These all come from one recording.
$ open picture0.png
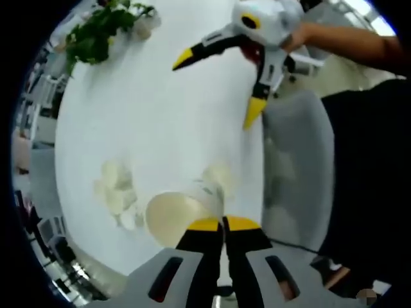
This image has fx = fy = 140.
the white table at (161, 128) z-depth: 348 mm
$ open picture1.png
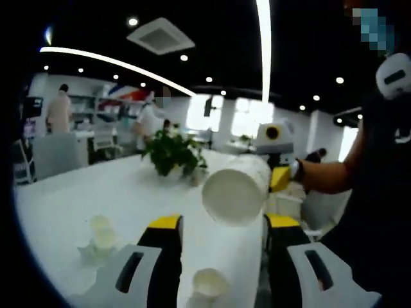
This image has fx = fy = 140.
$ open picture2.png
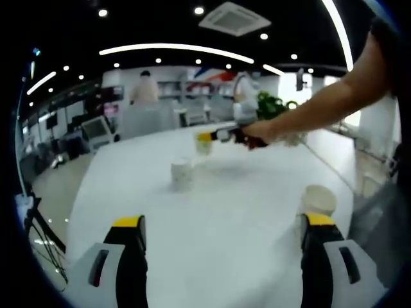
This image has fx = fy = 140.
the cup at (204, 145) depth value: 418 mm
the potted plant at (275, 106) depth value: 704 mm
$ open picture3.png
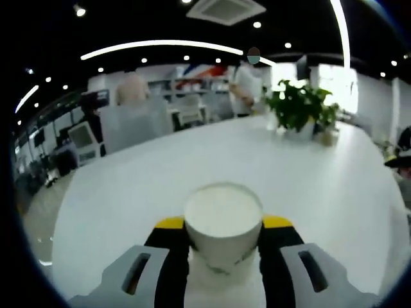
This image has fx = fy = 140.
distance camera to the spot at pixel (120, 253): 147 mm
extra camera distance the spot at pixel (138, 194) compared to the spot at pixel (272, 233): 235 mm
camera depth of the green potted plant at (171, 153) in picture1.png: 693 mm
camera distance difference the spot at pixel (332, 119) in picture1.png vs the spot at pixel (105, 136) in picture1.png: 1696 mm
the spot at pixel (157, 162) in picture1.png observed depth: 735 mm
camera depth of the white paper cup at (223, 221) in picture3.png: 74 mm
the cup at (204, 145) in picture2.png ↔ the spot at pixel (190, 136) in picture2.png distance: 504 mm
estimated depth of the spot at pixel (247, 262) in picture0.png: 51 mm
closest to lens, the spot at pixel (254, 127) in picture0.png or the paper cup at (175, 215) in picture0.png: the paper cup at (175, 215) in picture0.png
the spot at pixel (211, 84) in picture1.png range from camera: 4886 mm
